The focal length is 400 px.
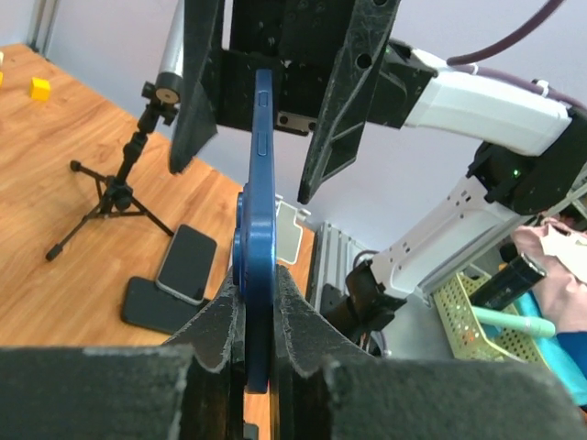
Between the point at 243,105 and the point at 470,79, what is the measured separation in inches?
9.13

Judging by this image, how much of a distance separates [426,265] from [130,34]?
70.0 centimetres

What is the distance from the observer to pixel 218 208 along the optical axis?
741mm

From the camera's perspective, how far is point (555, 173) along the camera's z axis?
45.2 centimetres

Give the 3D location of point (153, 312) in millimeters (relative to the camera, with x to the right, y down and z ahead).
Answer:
(-180, 118, 496)

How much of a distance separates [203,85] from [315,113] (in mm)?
84

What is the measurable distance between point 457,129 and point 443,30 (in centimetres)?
40.1

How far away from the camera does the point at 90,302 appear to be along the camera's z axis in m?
0.462

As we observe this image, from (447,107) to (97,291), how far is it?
443mm

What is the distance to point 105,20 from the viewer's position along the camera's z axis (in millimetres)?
761

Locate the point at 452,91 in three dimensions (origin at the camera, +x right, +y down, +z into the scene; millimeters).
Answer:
(141, -115, 364)

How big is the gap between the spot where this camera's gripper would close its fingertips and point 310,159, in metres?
0.071

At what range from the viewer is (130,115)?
783 millimetres

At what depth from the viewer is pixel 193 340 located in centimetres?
7.7

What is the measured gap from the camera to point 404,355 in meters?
0.765

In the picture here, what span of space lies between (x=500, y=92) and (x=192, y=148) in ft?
1.034

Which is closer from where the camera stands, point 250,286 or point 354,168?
point 250,286

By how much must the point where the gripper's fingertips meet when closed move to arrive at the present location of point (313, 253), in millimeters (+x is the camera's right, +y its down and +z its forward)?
(54, 53, 708)

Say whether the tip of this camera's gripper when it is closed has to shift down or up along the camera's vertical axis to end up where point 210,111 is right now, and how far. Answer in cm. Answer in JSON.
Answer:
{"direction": "up", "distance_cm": 8.2}

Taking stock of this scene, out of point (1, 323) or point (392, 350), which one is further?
point (392, 350)

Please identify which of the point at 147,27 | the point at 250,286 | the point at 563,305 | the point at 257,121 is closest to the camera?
the point at 250,286

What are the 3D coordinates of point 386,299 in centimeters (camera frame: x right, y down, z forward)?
(13.7, 11.8, 59.9)

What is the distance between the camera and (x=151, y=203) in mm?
644

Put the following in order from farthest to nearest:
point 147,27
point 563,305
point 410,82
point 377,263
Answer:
point 563,305 > point 147,27 > point 377,263 > point 410,82

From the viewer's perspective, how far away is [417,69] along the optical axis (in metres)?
0.336

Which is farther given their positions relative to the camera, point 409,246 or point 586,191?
point 586,191

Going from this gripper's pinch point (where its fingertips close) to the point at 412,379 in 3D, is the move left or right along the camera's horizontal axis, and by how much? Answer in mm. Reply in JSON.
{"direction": "right", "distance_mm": 23}
